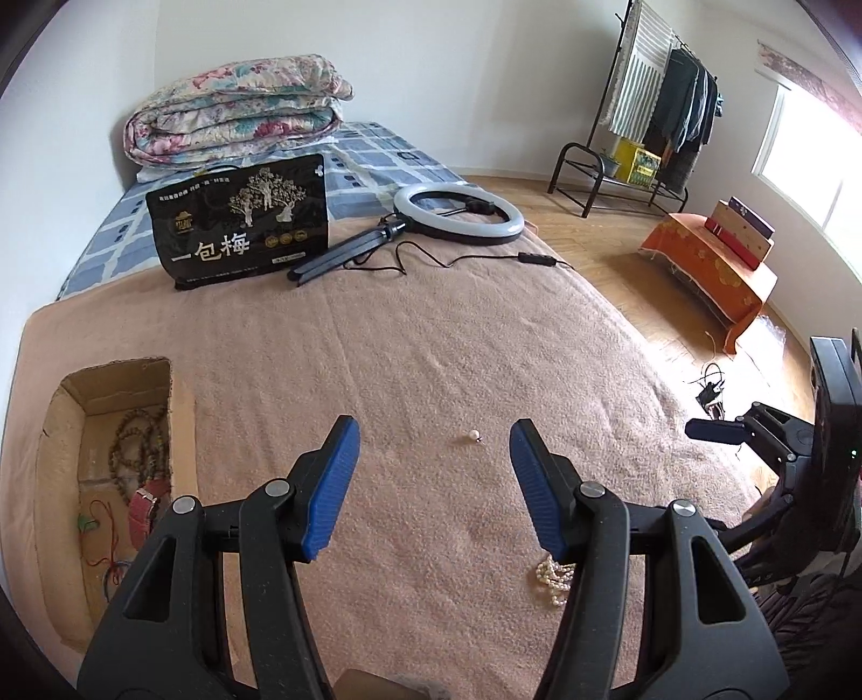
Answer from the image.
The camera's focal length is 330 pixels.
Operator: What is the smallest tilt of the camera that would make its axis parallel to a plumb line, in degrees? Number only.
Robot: 43
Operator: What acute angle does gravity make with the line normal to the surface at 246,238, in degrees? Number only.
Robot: 69
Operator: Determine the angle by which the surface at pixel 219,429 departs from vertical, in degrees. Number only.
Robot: 90
